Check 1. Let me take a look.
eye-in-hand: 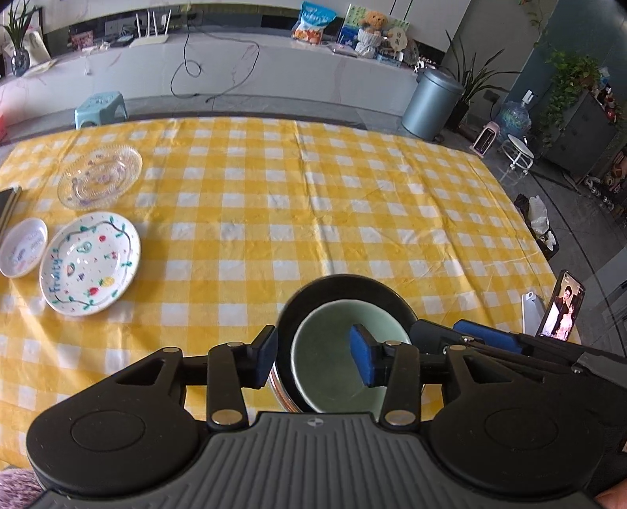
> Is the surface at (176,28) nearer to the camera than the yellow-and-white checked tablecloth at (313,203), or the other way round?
yellow-and-white checked tablecloth at (313,203)
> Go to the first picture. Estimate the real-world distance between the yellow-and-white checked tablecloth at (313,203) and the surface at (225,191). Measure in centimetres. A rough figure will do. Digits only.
13
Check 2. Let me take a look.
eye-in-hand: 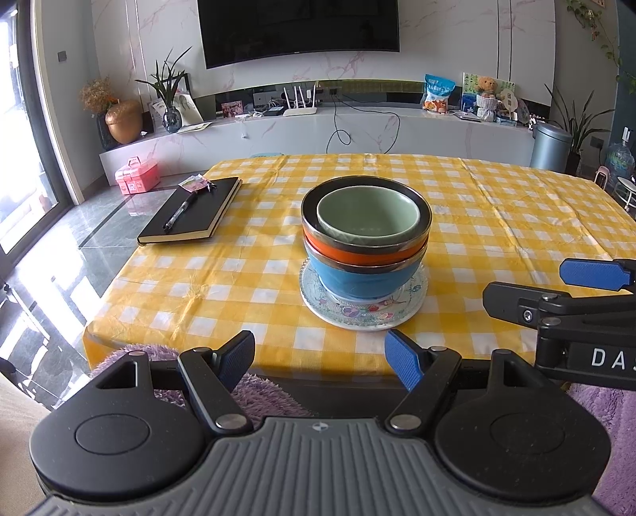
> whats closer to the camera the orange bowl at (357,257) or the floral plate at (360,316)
orange bowl
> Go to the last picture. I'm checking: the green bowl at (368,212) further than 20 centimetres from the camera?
Yes.
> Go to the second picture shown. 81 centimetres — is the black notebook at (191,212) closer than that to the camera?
Yes.
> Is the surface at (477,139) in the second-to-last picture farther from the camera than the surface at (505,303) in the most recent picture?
Yes.
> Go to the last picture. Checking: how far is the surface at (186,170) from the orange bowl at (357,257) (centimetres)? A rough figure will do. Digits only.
193
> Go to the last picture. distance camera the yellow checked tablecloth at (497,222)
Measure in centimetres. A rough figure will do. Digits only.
44
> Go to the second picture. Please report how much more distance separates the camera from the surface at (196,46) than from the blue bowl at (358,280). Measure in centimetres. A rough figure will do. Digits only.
118
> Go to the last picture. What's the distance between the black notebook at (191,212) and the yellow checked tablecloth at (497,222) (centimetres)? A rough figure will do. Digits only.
53
